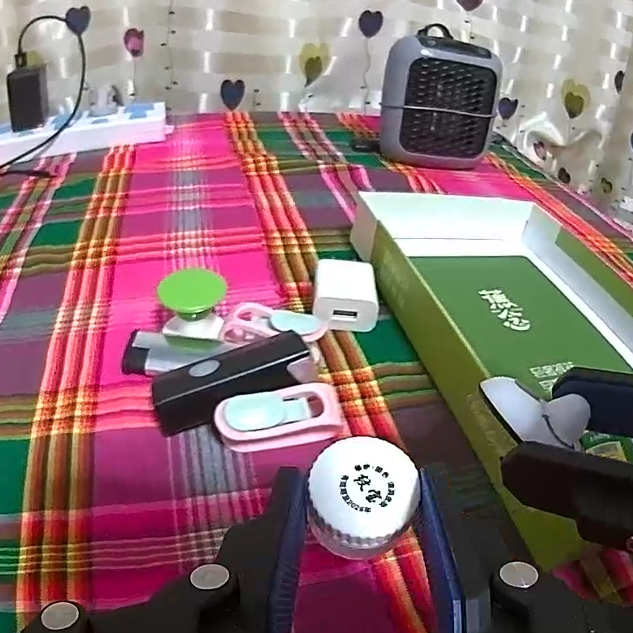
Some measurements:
Quick check: the white charger at pixel (x=347, y=302) wider than 60 millimeters? Yes or no?
Answer: No
Measure the white ridged cap at pixel (x=365, y=493) to the white charger at pixel (x=347, y=302), straight line.
Answer: roughly 152 millimeters
distance camera the white ridged cap
Answer: It's 112 millimeters away.
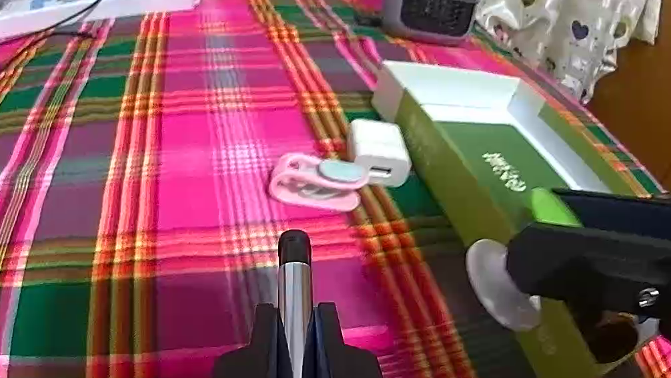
Quick check: the white charger cube wider than 20 millimeters? Yes or no?
Answer: Yes
distance camera the white charger cube
Answer: It's 232 millimeters away.
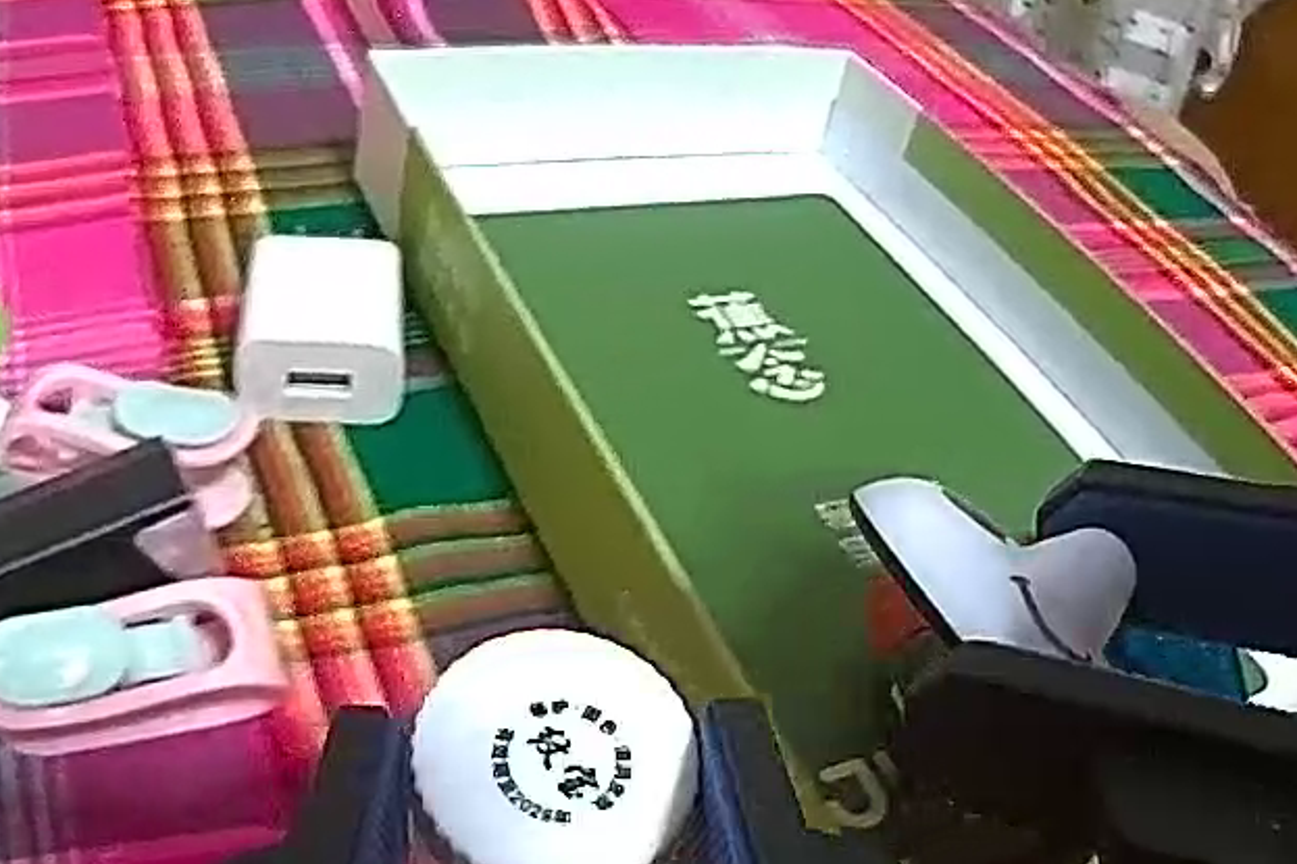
distance camera the white ridged cap
Answer: It's 113 millimeters away.
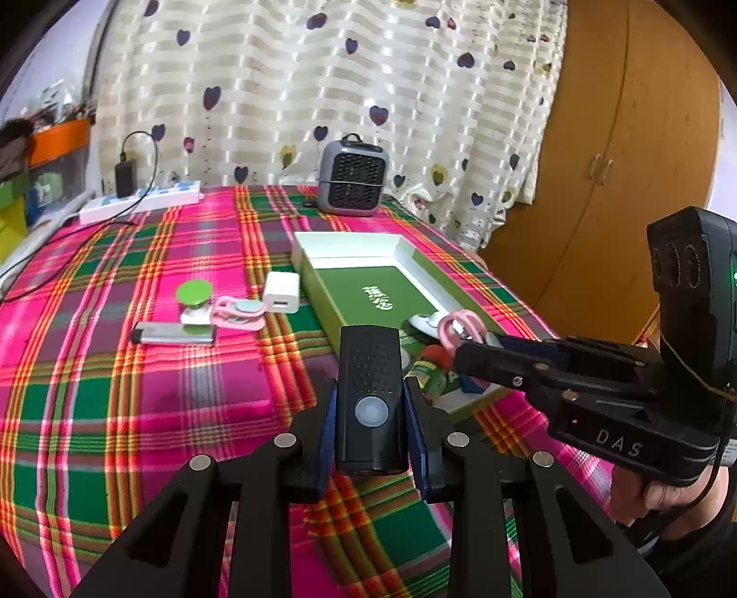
distance camera the grey heater
Answer: It's 423 millimeters away.
